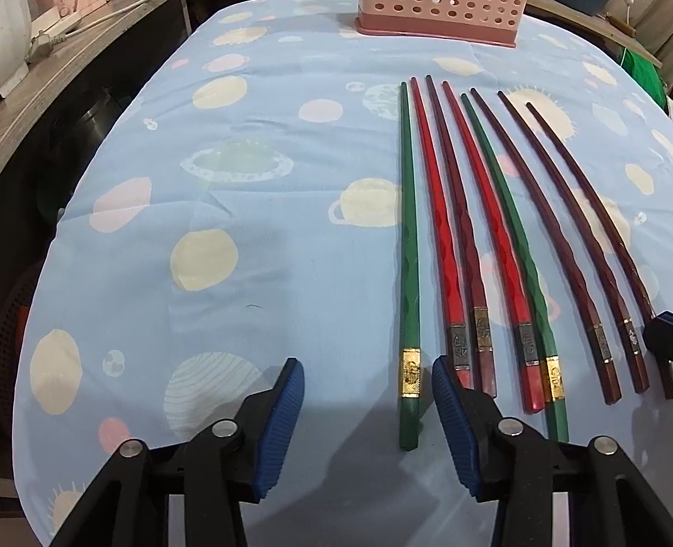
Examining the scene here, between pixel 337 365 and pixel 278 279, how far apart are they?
0.05 m

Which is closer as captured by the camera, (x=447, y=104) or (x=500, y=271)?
(x=500, y=271)

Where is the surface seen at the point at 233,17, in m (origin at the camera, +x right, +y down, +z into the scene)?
(-0.148, -0.343, 0.336)

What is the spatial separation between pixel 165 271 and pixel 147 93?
20.9cm

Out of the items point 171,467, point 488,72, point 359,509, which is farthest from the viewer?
point 488,72

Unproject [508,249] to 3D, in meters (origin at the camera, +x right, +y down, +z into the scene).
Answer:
(0.084, -0.012, 0.147)

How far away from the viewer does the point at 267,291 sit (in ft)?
0.47

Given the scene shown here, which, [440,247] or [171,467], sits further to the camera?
[440,247]

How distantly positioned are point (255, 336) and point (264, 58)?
25.1 centimetres

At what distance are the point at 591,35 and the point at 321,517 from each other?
97.0 centimetres

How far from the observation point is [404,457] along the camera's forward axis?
0.11 m

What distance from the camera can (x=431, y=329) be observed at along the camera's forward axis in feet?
0.44

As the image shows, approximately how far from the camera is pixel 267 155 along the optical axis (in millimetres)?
184

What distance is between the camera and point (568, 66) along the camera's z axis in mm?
270

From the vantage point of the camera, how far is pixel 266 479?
0.07 m

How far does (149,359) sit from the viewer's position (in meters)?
0.13

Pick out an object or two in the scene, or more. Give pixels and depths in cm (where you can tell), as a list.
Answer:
- wooden counter (13, 104)
- blue patterned tablecloth (256, 228): 15.9 cm

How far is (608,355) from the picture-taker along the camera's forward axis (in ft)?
0.38
